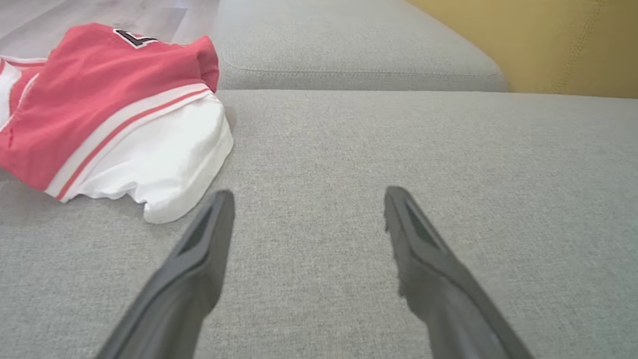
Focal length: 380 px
**How much farther from the viewer is the surface at 171,19 than the surface at 123,256, in centimetres? Digits only.**
176.4

**Is the surface at 374,336 at a shallower depth than the surface at 325,35?**
yep

**From the camera, how far is the surface at 18,112, in centimetres? Digits only.**
25.3

